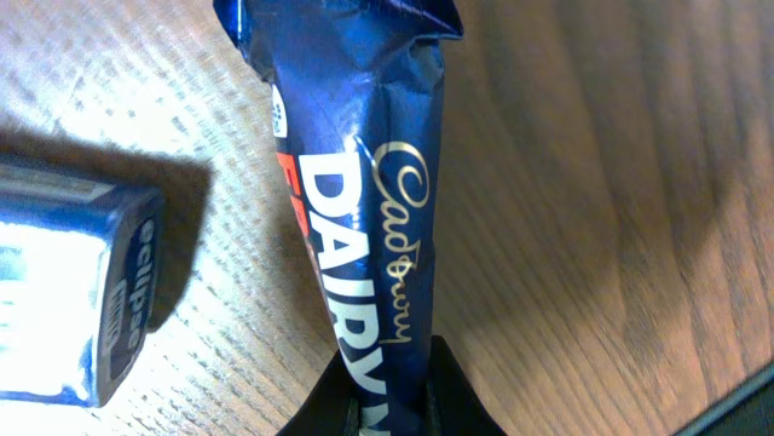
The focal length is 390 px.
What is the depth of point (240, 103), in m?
0.077
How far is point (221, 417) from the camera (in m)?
0.099
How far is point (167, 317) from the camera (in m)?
0.088
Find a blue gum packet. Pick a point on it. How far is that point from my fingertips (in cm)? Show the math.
Where the fingertips would meet: at (385, 357), depth ≈ 9.5 cm
Blue gum packet: at (79, 222), depth ≈ 5.9 cm
Forward = object depth - fingertip depth = 5.9 - 9.5 = -3.6 cm
Right of the fingertips ≈ -4.6 cm
Down from the fingertips ≈ -3.3 cm
Straight-line distance = √(forward² + right² + down²) = √((-3.6)² + (-4.6)² + (-3.3)²) = 6.7 cm
